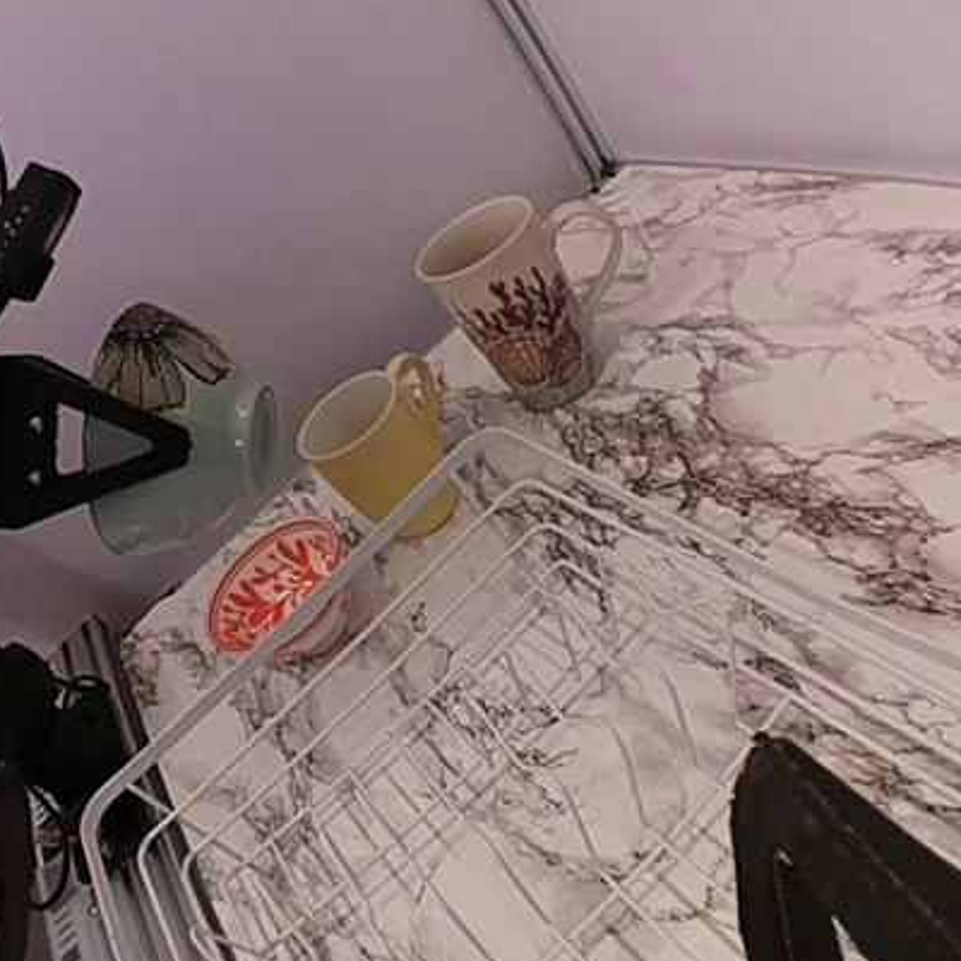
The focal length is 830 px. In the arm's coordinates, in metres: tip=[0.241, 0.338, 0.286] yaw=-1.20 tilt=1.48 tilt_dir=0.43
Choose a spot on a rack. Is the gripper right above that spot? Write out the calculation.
Rack: pixel (488, 786)
Spot straight below the gripper: below the image
Gap right in the image ~ -0.104 m
Gap up in the image ~ 0.177 m
Image right, in the arm's axes = (cos(yaw), sin(yaw)) = (cos(-1.20), sin(-1.20)) = (0.362, -0.932)
Image up, in the arm's axes = (-sin(yaw), cos(yaw)) = (0.932, 0.362)
Move = gap right * image right + gap up * image up = -0.104 * (0.362, -0.932) + 0.177 * (0.932, 0.362) = (0.127, 0.161) m
New position = tip + move = (0.241, 0.338) + (0.127, 0.161) = (0.368, 0.499) m
Distance to move = sqrt(0.127**2 + 0.161**2) = 0.205 m
Lined up (within 0.02 m)? 0.205 >= 0.02, so no
